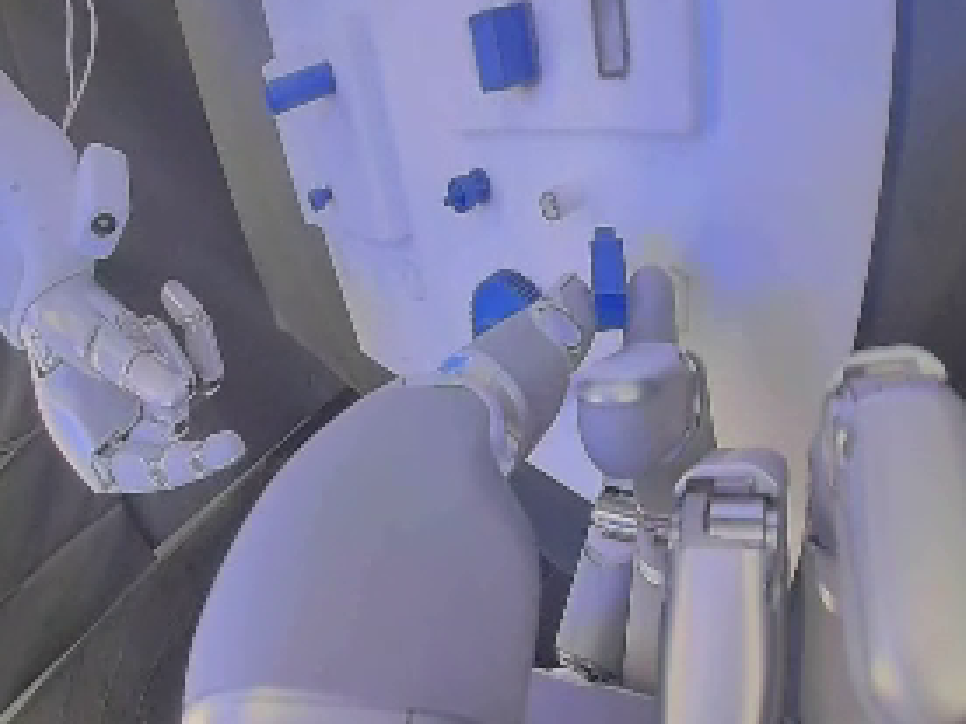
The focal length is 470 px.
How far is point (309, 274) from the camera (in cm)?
43.9
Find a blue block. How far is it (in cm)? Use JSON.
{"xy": [505, 36], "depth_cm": 13.0}
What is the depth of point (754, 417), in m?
0.153
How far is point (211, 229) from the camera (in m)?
0.852
